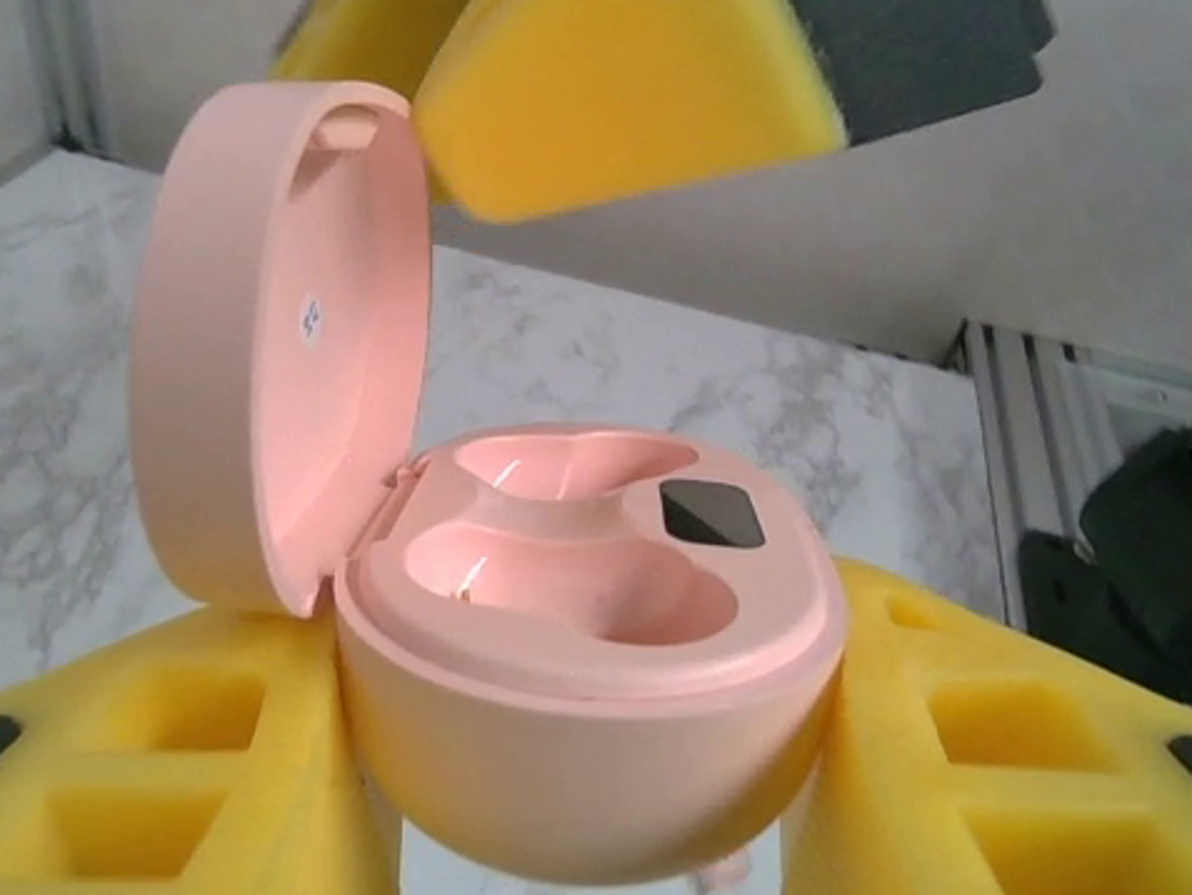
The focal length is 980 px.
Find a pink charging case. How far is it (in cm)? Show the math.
Location: (496, 636)
Opposite edges: (157, 207), (764, 826)
Apparent size = √((764 - 157)² + (826 - 207)²) = 867 px
Actual size ≈ 5.7 cm
Depth = focal length · actual size / apparent size = 980 · 5.7 / 867 = 6.4 cm
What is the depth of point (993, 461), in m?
0.607
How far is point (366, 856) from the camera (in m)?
0.071
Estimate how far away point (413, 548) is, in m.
0.073
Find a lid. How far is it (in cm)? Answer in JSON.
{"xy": [233, 356], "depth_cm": 6.0}
